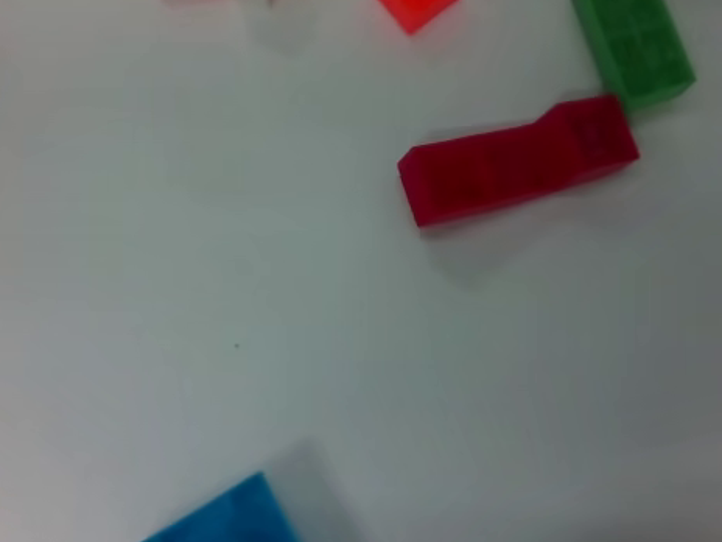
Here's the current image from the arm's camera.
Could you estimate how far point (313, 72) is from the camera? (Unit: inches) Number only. 8.2
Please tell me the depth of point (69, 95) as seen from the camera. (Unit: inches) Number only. 8.1
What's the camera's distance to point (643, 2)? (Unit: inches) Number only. 8.0
